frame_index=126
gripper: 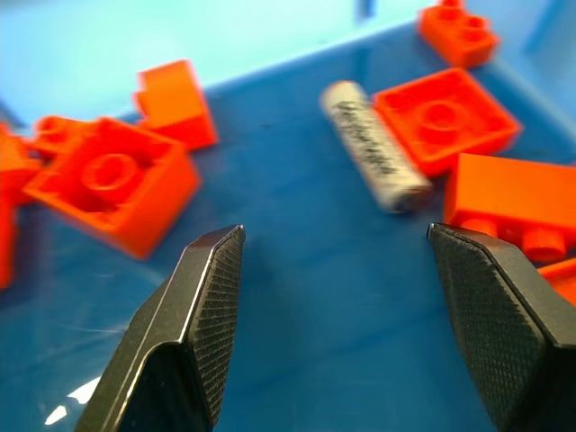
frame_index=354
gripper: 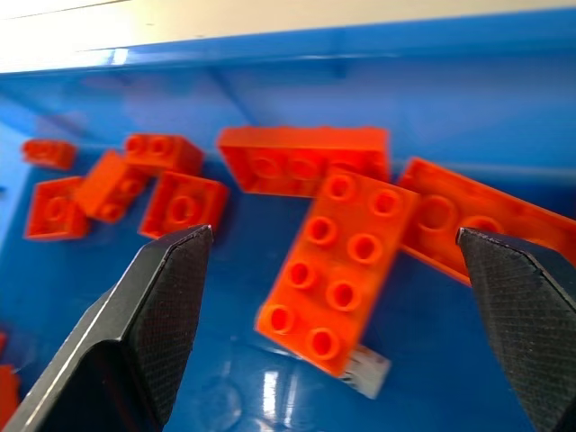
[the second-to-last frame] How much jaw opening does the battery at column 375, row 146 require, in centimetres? 1.4 cm wide.
